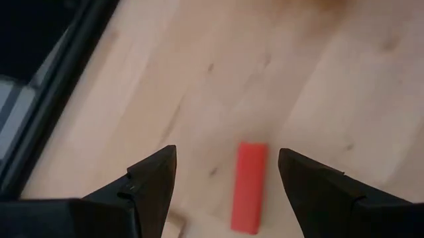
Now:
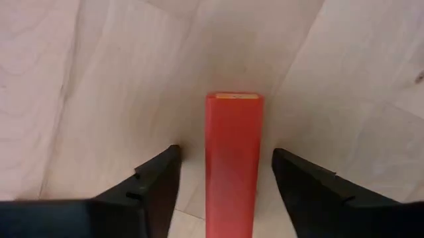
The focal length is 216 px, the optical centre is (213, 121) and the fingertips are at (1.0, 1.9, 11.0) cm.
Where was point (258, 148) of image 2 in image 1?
[262, 175]
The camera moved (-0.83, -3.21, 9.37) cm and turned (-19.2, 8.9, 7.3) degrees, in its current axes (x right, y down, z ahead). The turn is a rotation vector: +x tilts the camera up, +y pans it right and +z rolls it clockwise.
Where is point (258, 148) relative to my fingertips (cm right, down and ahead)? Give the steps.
Match in image 1: (262, 175)
Lens distortion: small
Corrected for the turn = (262, 175) rotated by (19.2, -8.9, -7.3) degrees = (228, 97)
Parallax in y = 97 - 148 = -51 px
Pixels from centre = 97 - 121 = -24 px
Depth = (focal length · move down - pixels from centre · move ahead) / parallax = (216 · (-3.21) - (-24) · 9.37) / (-51) = (-693.36 - (-224.88)) / (-51) = -468.48 / (-51) = 9.2 cm
Right of the camera = (x - centre x) · depth / focal length = (258 - 213) · 9.2 / 216 = 1.9 cm
Down from the camera = (y - centre y) · depth / focal length = (148 - 121) · 9.2 / 216 = 1.1 cm
From the fingertips = (right, down, depth) - fingertips = (1.9, 1.1, 9.2) - (1.0, 1.9, 11.0) = (0.9, -0.8, -1.8) cm
If I closed now, would that point be between the fingertips? maybe
